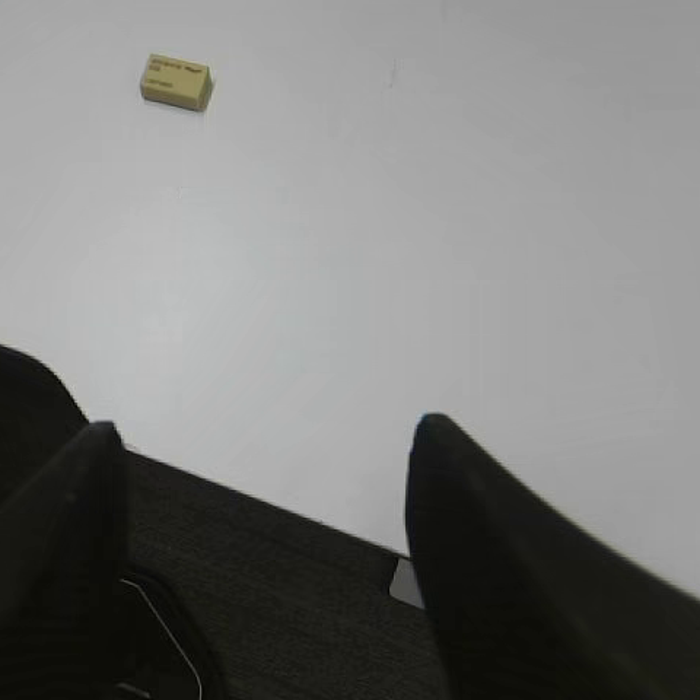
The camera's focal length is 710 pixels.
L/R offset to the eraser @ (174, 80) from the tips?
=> 4.4cm left, more or less.
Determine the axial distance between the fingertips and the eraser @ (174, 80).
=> 28.2cm forward.
